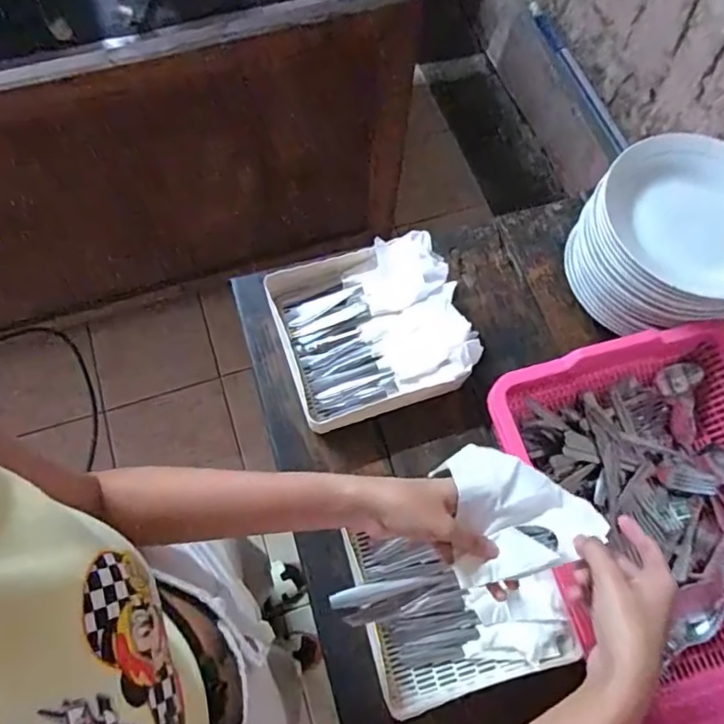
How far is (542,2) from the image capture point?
168.1cm

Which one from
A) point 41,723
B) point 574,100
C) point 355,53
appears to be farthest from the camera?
point 574,100

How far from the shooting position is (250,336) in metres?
0.77

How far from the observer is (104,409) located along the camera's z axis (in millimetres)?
1408

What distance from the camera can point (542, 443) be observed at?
694 millimetres

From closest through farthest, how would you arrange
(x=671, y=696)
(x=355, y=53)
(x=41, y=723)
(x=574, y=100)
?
1. (x=41, y=723)
2. (x=671, y=696)
3. (x=355, y=53)
4. (x=574, y=100)

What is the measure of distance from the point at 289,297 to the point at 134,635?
1.828ft

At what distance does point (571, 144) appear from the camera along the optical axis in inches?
68.95

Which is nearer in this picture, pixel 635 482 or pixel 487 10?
pixel 635 482

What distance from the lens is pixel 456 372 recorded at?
685 millimetres

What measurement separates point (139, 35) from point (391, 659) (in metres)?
0.90

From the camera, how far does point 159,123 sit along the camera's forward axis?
978 millimetres

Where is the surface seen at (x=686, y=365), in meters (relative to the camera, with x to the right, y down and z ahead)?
(0.405, 0.005, 0.708)

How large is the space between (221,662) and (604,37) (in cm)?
169.8

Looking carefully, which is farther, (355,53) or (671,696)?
(355,53)

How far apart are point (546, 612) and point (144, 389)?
1117 mm

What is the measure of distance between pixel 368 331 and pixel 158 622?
0.50m

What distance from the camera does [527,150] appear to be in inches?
73.56

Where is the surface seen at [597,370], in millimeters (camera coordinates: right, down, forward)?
(276, 10, 664)

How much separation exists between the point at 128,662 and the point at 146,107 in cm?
92.8

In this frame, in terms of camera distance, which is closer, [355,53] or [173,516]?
[173,516]

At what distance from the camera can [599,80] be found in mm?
1572

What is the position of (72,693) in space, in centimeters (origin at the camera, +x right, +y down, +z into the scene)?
(-11.1, 12.7, 21.7)
